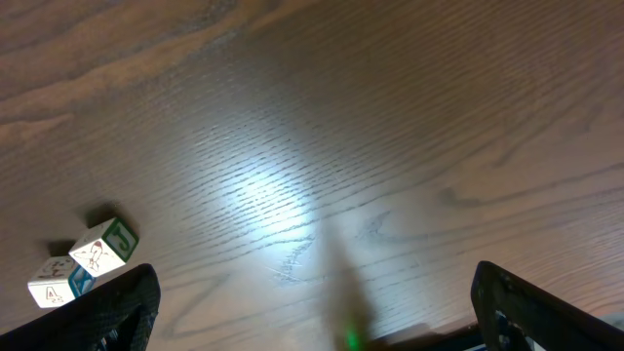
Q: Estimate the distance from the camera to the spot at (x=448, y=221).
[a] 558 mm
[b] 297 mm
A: b
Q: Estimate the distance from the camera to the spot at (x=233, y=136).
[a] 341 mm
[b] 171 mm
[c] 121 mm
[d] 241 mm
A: d
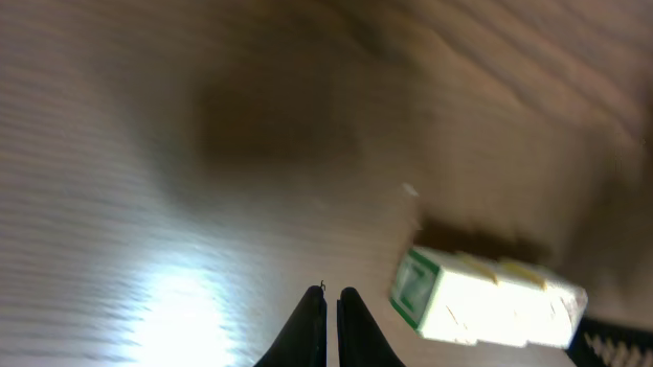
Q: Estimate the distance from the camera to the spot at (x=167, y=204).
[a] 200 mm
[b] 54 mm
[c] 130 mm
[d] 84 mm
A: c
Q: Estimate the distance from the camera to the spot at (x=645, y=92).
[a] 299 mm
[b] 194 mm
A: b
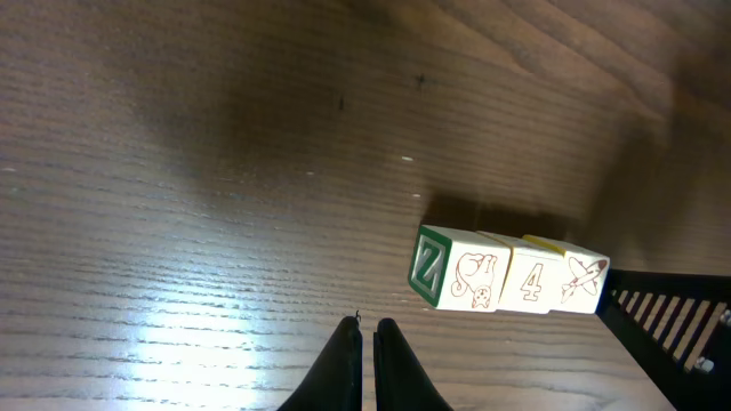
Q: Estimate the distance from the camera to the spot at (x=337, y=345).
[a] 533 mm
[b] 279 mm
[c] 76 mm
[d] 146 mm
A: c
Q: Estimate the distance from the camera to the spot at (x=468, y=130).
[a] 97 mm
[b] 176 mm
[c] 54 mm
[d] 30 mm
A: b
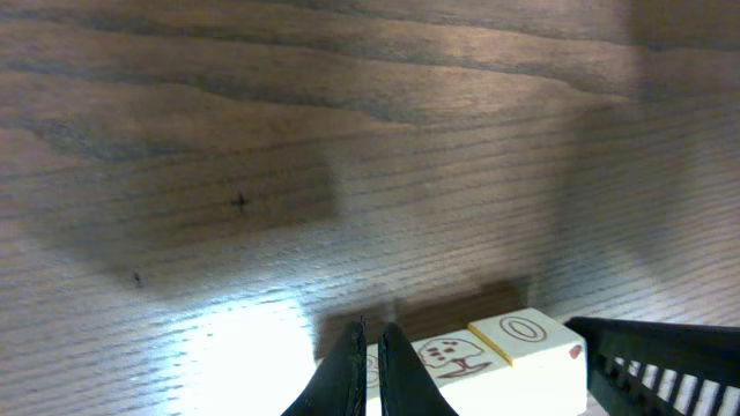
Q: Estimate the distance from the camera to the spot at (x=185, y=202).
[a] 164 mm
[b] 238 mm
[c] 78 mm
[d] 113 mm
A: d
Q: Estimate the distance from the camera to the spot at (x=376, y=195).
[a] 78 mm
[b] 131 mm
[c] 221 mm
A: b
